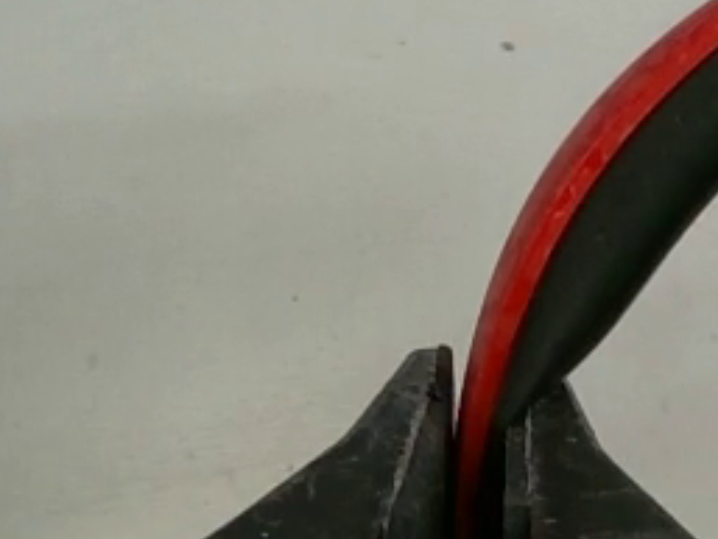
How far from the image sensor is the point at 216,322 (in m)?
0.467

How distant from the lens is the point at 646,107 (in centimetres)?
11.5

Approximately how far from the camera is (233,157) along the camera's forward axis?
0.492m

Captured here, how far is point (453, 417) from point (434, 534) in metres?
0.028

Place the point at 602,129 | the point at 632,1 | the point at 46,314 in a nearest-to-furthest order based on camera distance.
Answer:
the point at 602,129 → the point at 46,314 → the point at 632,1

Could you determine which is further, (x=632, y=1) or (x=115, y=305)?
(x=632, y=1)

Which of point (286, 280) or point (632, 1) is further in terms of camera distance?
point (632, 1)

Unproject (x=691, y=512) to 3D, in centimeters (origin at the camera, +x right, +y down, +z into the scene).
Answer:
(15.4, 11.3, 49.4)

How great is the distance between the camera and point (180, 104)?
1.618 feet

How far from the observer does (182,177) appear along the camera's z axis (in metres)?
0.483

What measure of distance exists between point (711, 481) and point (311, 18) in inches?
11.38

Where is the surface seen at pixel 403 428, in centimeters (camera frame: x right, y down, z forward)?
(0.5, 1.6, 11.2)

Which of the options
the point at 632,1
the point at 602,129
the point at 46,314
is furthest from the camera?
the point at 632,1

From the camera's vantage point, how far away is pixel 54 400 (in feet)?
1.448

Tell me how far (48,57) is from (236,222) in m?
0.104

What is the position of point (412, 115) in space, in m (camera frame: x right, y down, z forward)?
(0.026, -0.073, 0.521)

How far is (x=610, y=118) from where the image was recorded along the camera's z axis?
11.6 cm

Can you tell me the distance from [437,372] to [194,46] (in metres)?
0.395

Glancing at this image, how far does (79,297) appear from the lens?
456 millimetres

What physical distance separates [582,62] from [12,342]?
0.303 metres

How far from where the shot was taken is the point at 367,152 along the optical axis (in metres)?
0.510

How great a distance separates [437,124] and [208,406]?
172 mm
